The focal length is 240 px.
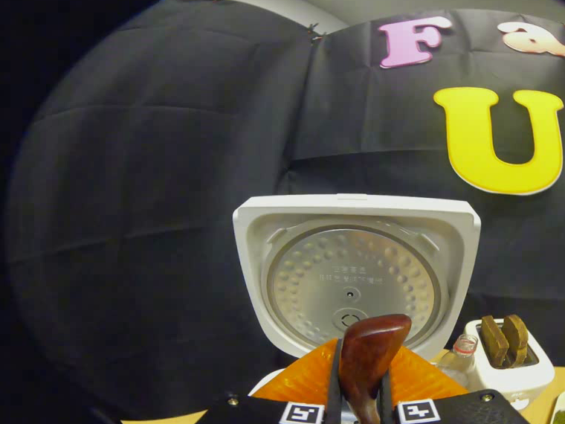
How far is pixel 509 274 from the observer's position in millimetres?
322

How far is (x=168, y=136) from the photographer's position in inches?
33.22

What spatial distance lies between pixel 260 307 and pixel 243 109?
3.083 ft

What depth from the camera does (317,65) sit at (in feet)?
2.794

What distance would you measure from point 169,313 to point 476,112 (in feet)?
4.352

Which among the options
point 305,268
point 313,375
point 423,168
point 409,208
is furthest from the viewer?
point 423,168

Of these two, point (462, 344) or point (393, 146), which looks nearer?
point (462, 344)

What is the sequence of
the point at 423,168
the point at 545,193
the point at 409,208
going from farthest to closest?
the point at 423,168 > the point at 545,193 > the point at 409,208

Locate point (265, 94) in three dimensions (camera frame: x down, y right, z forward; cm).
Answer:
(-57.4, -11.6, 92.6)

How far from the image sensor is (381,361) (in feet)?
0.235

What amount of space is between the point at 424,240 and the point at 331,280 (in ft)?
0.318

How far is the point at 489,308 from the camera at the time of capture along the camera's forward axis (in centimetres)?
34.2

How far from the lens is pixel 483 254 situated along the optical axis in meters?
0.378

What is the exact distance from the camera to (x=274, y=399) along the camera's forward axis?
0.224 feet

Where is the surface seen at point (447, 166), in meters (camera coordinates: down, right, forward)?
(-0.137, 0.380, 0.465)

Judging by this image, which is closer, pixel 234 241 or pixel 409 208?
pixel 409 208

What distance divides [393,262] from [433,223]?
0.052 m

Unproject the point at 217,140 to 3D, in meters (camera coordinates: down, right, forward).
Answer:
(-0.332, -0.288, 0.940)

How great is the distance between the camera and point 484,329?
8.85 inches

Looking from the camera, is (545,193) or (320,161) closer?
(545,193)

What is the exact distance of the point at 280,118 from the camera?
2.862 feet

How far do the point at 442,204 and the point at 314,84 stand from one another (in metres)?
0.884

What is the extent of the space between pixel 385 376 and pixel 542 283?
536mm
